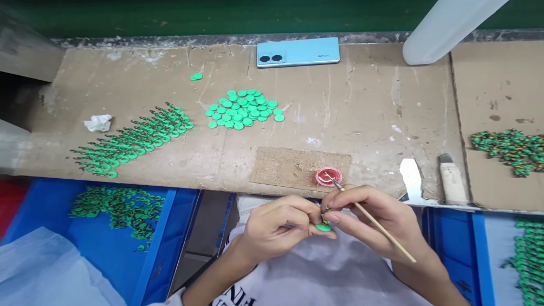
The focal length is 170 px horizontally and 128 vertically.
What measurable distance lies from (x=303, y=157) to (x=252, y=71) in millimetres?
255

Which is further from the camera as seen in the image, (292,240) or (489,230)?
(489,230)

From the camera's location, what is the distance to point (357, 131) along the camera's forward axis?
1.003ft

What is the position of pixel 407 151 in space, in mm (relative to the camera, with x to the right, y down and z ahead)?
(229, -3, 286)

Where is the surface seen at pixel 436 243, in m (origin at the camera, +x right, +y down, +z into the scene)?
(0.433, 0.317, 0.426)

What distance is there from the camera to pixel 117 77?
15.59 inches

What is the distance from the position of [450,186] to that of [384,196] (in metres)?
0.194

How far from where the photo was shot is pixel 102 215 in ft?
1.756

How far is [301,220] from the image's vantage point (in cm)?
16.1

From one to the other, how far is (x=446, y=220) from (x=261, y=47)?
2.291 ft

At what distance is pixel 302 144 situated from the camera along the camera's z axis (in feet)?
1.011

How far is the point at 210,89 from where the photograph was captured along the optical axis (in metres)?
0.360

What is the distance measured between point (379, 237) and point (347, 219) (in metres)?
0.035

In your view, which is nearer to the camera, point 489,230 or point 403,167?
point 403,167

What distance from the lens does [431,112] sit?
0.991 ft

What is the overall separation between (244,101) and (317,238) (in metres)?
0.381

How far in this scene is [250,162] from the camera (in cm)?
30.9

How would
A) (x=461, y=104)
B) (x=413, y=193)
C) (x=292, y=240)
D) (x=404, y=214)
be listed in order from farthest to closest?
(x=461, y=104) > (x=413, y=193) > (x=292, y=240) > (x=404, y=214)

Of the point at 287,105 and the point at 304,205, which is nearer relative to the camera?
the point at 304,205

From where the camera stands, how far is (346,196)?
0.543 feet

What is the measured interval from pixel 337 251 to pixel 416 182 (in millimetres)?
215

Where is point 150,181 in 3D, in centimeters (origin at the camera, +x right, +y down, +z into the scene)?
(-22.5, 7.2, 31.9)

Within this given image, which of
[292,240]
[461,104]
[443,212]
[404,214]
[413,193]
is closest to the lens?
[404,214]
